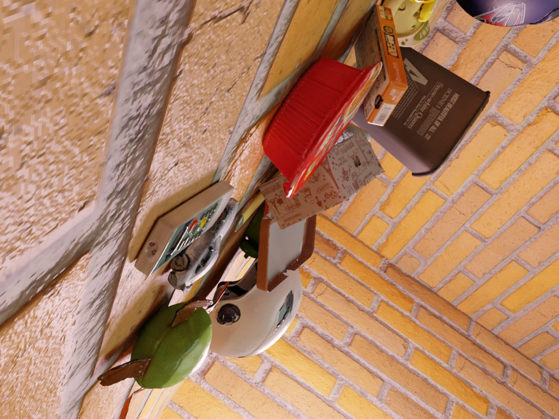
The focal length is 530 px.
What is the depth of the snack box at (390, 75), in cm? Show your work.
Edges: (372, 13), (388, 117)
Real size ≈ 14.0 cm
Size in the image = √((388 − 372)² + (117 − 13)²) = 105 px
Depth = focal length × real size / size in the image = 530 × 14.0 / 105 = 70.7 cm
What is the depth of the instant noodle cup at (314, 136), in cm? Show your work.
Edges: (379, 61), (287, 197)
Real size ≈ 19.5 cm
Size in the image = √((379 − 287)² + (197 − 61)²) = 164 px
Depth = focal length × real size / size in the image = 530 × 19.5 / 164 = 63.0 cm
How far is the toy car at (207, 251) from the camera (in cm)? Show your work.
Edges: (238, 209), (168, 282)
Real size ≈ 11.4 cm
Size in the image = √((238 − 168)² + (282 − 209)²) = 101 px
Depth = focal length × real size / size in the image = 530 × 11.4 / 101 = 59.8 cm
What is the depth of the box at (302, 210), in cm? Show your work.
Edges: (372, 148), (257, 286)
Real size ≈ 29.1 cm
Size in the image = √((372 − 257)² + (286 − 148)²) = 180 px
Depth = focal length × real size / size in the image = 530 × 29.1 / 180 = 85.7 cm
